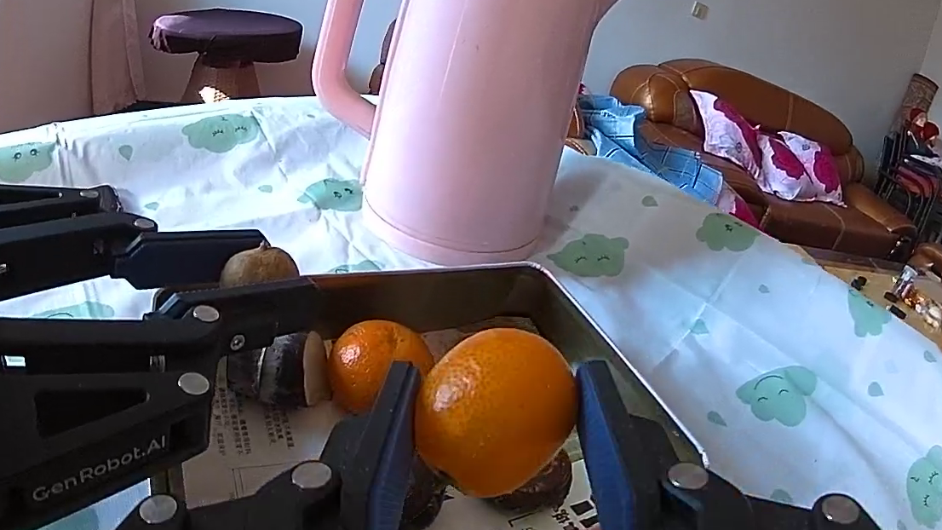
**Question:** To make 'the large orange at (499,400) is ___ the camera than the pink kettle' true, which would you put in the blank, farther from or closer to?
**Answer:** closer to

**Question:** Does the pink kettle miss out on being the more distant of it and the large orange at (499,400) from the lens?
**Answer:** no

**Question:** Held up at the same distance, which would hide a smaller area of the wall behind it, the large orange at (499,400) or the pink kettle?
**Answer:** the large orange

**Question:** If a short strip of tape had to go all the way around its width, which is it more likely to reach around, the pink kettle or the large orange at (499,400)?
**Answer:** the large orange

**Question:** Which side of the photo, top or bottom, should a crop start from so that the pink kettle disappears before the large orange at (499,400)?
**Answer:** top

